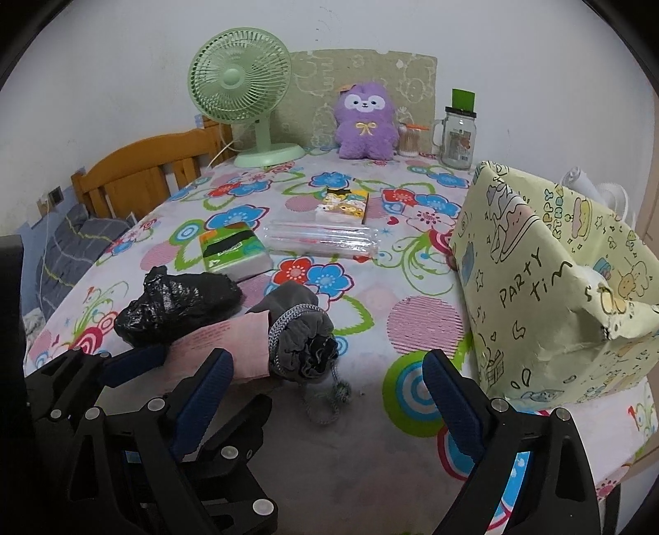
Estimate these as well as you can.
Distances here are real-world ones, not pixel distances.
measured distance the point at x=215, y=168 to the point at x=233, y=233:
431 mm
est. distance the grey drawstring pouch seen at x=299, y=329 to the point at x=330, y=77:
651 mm
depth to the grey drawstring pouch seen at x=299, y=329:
123 mm
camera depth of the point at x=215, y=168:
537 mm
